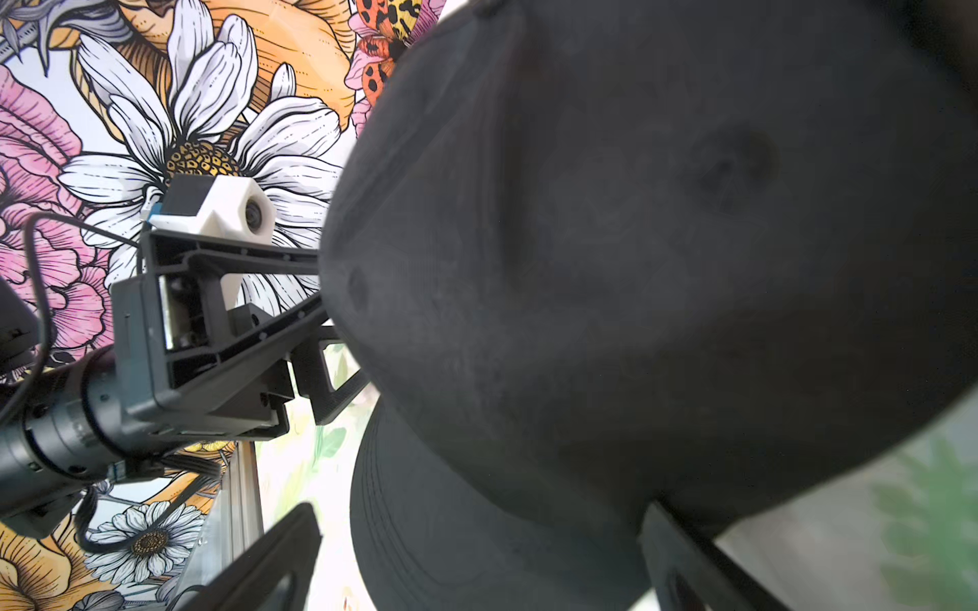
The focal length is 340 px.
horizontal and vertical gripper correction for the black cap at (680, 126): right: 43 millimetres and up: 90 millimetres
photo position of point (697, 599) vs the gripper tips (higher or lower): lower
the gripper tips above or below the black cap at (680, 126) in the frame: below
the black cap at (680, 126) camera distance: 75 millimetres
